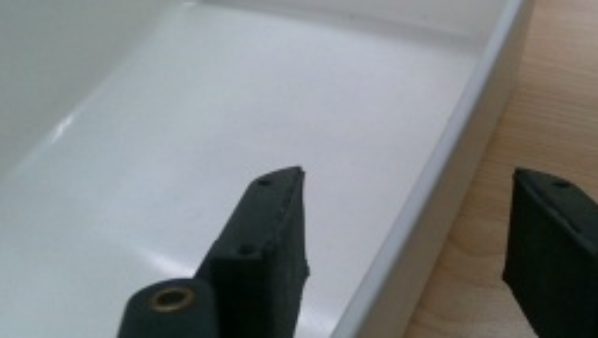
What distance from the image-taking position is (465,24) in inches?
9.00

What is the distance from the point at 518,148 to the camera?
0.621 feet

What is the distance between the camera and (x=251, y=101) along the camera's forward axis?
23.5 cm

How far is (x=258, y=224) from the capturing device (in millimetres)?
82

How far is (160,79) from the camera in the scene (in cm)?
25.6

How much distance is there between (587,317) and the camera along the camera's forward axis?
0.069 m

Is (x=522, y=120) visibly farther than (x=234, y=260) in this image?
Yes

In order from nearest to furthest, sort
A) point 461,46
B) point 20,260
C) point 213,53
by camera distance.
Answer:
point 20,260, point 461,46, point 213,53

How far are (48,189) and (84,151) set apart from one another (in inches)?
0.85

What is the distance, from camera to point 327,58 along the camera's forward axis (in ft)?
0.795

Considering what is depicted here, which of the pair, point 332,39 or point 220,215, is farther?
point 332,39

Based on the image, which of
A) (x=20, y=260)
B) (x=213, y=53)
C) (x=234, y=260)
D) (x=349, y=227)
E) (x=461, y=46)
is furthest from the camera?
(x=213, y=53)

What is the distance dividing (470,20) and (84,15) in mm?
173

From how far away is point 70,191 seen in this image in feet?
0.731

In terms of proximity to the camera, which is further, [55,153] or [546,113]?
[55,153]

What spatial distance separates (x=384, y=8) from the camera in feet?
0.804

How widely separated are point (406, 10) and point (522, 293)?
178 mm

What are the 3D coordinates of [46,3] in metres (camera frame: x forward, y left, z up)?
(0.232, 0.104, 0.069)

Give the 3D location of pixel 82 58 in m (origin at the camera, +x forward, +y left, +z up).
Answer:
(0.251, 0.098, 0.051)

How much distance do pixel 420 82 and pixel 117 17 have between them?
147 millimetres

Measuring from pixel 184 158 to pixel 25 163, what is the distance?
0.073 meters

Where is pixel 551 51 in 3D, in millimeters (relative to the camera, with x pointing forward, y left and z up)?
(217, -111, 52)

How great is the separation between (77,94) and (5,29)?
4.0 centimetres
